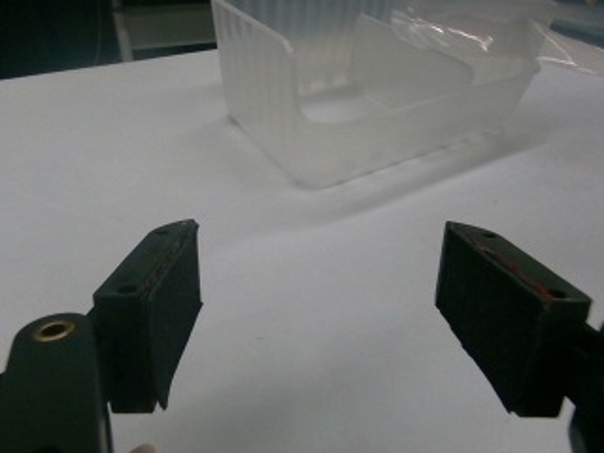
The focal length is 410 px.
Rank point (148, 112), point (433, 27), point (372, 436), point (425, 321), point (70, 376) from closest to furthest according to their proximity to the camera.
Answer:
1. point (70, 376)
2. point (372, 436)
3. point (425, 321)
4. point (148, 112)
5. point (433, 27)

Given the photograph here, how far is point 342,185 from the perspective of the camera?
0.281 meters

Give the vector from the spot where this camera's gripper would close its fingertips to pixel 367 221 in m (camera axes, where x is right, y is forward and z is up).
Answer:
(0.037, 0.143, 0.011)

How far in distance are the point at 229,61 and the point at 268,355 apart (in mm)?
206

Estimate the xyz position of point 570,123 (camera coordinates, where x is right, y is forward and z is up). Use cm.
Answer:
(24.0, 37.8, 9.2)

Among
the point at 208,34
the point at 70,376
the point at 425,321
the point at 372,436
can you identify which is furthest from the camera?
the point at 208,34

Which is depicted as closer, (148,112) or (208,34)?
(148,112)

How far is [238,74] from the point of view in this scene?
0.918ft

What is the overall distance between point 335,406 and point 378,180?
0.164m

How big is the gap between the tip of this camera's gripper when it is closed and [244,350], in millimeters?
92

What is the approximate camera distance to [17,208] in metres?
0.241

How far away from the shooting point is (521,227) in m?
0.266

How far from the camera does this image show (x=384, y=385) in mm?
179

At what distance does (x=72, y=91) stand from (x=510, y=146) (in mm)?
374

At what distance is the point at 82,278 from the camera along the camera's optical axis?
208mm

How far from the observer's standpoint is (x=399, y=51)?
0.333m

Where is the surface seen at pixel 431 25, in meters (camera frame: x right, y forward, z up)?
(0.120, 0.386, 0.187)

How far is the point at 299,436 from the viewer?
161 mm

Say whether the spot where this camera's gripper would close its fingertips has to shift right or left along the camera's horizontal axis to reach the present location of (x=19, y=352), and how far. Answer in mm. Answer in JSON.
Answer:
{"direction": "left", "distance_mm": 46}

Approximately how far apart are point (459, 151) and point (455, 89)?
49 millimetres

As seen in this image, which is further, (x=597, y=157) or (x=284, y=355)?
(x=597, y=157)

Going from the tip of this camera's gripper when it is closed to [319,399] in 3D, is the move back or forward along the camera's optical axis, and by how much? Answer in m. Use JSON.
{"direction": "forward", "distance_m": 0.059}

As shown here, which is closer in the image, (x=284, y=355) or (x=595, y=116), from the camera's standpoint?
(x=284, y=355)

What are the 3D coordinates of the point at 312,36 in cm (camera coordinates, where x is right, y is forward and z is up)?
(0.8, 34.9, 16.1)

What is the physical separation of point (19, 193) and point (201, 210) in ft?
0.388

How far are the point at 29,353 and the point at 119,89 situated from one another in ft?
1.160

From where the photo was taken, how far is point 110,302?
6.6 centimetres
